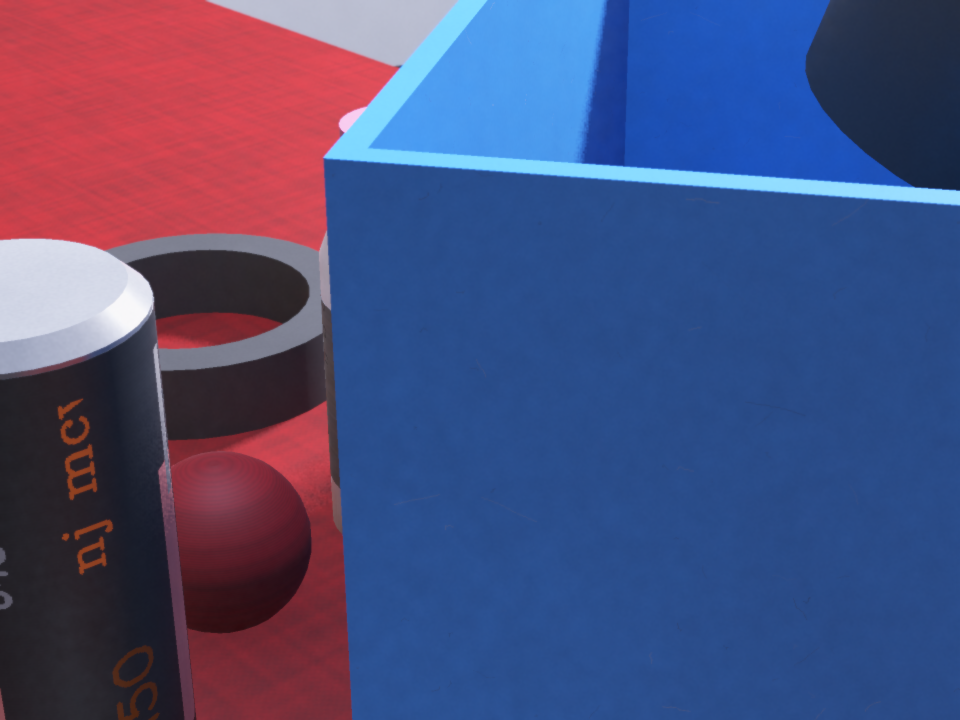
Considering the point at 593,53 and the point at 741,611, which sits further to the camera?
the point at 593,53

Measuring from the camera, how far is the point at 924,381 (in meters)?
0.27

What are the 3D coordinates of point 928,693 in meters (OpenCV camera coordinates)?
(0.074, 0.055, 0.293)

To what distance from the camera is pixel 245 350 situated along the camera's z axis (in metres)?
0.54

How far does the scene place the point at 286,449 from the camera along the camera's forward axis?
534 millimetres

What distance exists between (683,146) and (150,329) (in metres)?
0.29

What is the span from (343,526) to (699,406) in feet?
0.22

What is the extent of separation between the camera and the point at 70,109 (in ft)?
2.67

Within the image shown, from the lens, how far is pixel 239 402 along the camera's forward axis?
1.766ft

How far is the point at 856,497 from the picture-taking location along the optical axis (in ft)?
0.92

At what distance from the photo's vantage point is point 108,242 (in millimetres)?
676

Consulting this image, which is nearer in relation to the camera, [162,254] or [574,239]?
[574,239]

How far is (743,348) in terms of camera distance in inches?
10.74

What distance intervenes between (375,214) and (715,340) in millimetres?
56

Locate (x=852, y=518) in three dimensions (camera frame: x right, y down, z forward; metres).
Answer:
(0.059, 0.025, 0.282)

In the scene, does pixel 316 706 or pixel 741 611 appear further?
pixel 316 706

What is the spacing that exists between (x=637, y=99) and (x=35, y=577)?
12.15 inches
